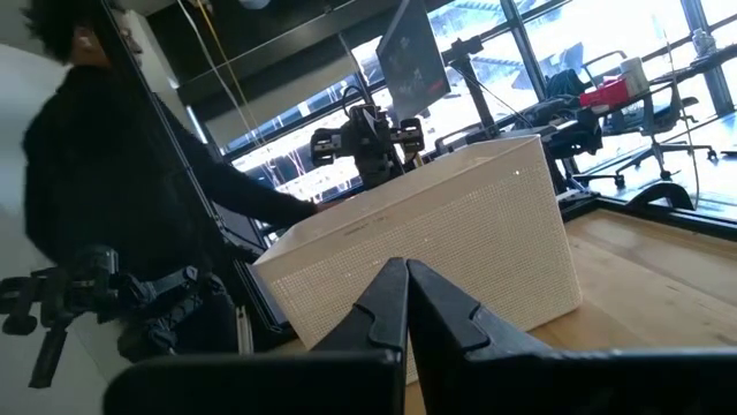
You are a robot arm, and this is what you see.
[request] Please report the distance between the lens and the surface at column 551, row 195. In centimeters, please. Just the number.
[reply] 42
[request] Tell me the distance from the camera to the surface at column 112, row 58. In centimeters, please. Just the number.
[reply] 70
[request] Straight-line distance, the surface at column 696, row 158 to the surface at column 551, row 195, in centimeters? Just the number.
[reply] 345
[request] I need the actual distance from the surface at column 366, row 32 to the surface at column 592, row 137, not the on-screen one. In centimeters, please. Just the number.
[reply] 224
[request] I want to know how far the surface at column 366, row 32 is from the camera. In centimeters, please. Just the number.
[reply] 356
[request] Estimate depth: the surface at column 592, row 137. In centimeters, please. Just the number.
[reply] 244
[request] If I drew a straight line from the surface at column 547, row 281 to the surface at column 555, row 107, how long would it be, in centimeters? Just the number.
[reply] 247
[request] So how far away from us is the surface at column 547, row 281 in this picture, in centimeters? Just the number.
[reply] 44
